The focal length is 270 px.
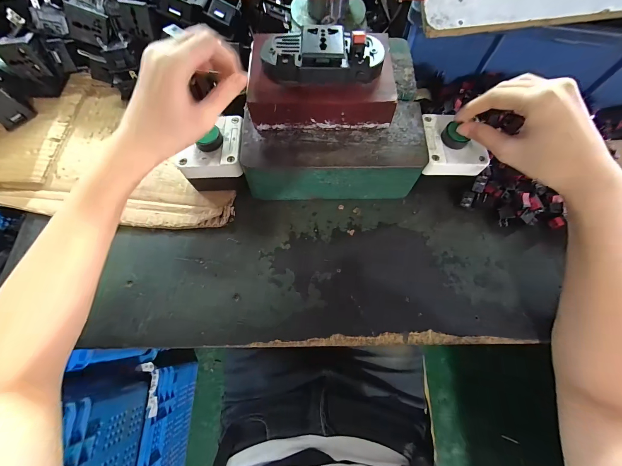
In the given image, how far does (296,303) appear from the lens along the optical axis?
11.50 inches

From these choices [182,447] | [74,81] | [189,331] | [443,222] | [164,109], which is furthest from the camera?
[182,447]

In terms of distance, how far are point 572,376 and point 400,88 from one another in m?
0.34

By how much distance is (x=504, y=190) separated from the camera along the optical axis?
0.32 metres

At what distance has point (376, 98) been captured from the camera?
259 mm

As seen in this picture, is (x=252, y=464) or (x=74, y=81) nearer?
(x=252, y=464)

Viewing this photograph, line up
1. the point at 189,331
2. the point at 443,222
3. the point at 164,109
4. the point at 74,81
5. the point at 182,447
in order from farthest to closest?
1. the point at 182,447
2. the point at 74,81
3. the point at 443,222
4. the point at 189,331
5. the point at 164,109

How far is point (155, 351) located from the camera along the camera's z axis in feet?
2.21

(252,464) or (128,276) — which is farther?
(252,464)

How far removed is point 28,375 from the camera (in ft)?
0.66

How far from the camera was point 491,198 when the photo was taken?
0.32 m

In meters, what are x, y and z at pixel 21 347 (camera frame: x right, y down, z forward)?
(-0.213, 0.084, 0.202)

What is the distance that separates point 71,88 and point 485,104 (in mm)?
509

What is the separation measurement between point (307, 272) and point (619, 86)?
1.456ft

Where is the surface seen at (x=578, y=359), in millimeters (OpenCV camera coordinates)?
(247, 116, 253)

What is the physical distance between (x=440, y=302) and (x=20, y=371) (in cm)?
36.2

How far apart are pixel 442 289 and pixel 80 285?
33.9 cm

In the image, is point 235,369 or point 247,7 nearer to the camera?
point 247,7

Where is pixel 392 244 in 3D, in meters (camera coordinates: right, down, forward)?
(0.096, 0.014, 0.321)

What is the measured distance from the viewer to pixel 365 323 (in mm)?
286

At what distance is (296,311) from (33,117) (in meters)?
0.42

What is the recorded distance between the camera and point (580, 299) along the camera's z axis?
245mm

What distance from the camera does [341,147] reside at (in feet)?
0.93
